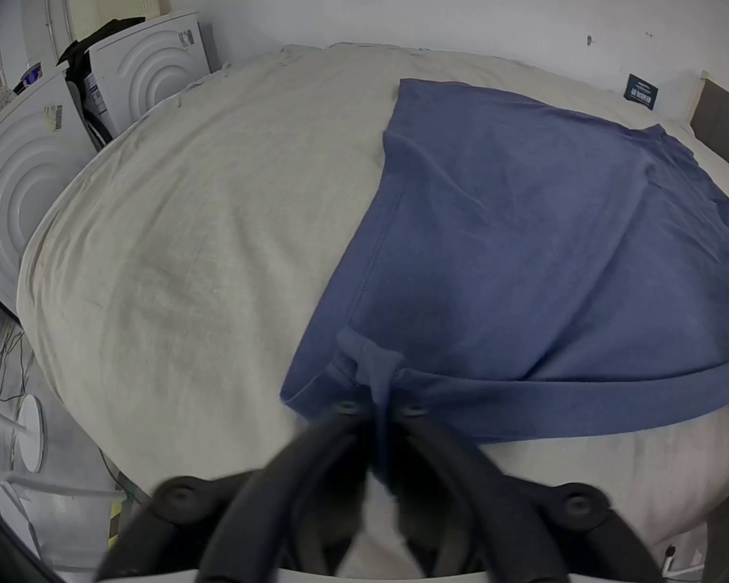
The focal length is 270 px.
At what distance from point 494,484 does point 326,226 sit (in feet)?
0.55

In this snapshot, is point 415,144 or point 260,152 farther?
point 260,152

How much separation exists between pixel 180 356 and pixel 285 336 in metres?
0.07

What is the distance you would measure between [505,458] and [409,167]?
0.21 m

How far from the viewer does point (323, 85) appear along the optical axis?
36.0cm

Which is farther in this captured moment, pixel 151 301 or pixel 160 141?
pixel 160 141

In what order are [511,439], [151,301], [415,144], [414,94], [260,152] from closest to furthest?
[511,439] → [151,301] → [415,144] → [260,152] → [414,94]

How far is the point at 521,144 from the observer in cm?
22.0

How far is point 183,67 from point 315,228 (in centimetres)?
122.0

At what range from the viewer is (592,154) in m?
0.22

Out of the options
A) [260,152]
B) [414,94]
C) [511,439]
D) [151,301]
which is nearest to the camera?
[511,439]

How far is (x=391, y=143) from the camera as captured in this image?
0.22 metres

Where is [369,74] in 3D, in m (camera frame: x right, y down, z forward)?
(0.001, -0.382, 0.379)

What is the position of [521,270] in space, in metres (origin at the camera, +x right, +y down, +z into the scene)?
(0.097, -0.011, 0.149)

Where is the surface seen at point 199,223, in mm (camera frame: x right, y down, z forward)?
(-138, -54, 197)

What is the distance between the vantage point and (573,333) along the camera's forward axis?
128 millimetres

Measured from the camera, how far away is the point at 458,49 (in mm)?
681

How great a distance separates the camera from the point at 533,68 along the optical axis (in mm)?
538

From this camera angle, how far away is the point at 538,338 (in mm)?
129

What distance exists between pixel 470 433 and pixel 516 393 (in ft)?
0.10

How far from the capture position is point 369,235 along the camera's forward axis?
170 mm

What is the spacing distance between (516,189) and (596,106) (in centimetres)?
49.1

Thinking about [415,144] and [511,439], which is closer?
[511,439]
